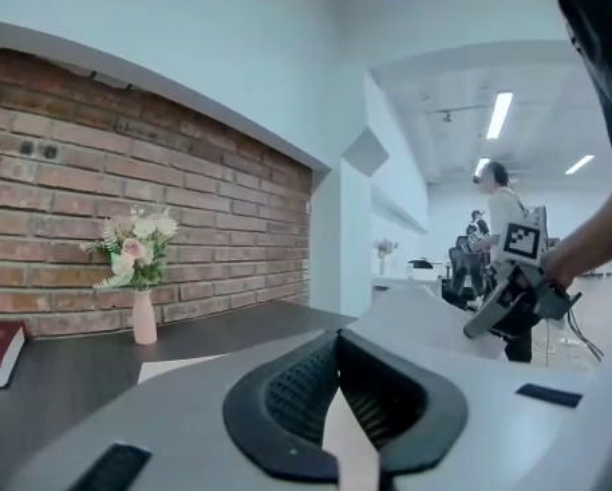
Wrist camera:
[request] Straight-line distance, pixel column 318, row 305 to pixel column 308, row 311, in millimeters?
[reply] 331 millimeters
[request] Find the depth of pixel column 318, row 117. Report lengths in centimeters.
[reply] 93.7 centimeters
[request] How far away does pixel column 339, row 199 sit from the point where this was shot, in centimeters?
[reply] 101.0 centimeters
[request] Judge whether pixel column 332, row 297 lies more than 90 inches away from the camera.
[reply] No
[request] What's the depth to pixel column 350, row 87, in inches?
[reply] 37.6 inches
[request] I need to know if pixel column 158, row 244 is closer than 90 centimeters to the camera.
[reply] Yes
